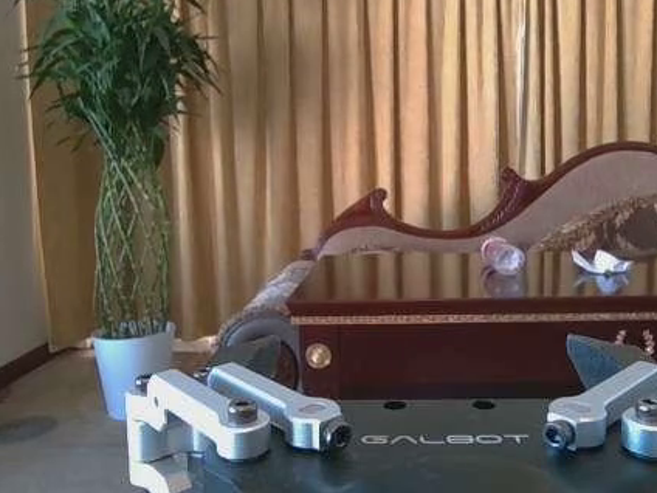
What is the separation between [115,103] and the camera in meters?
2.46

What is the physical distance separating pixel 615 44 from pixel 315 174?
170.4cm

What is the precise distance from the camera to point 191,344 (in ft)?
11.11

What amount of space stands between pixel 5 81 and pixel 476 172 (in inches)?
93.94

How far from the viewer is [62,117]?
3.27 metres

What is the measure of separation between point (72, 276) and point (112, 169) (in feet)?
3.68

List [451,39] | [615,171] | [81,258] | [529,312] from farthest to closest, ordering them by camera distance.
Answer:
[81,258]
[451,39]
[615,171]
[529,312]

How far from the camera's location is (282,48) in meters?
3.12

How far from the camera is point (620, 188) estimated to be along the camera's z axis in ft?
7.97

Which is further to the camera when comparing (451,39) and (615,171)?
(451,39)

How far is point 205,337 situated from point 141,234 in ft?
2.72

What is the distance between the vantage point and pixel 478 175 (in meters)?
3.08

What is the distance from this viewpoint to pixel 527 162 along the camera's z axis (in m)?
3.05

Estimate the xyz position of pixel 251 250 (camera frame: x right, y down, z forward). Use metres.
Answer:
(-0.399, 0.017, 3.309)

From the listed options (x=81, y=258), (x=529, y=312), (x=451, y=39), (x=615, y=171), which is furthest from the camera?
(x=81, y=258)

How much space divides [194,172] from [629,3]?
7.962ft

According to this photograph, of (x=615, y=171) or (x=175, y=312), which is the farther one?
(x=175, y=312)

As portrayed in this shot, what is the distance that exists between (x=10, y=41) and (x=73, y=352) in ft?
5.37

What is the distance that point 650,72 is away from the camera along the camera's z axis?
294.8 cm

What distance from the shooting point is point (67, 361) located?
3334mm

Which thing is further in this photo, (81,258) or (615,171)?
(81,258)

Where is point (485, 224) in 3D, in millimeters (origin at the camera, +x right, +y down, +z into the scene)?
(683, -97, 2593)

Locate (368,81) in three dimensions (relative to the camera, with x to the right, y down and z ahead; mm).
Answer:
(205, -852, 3099)
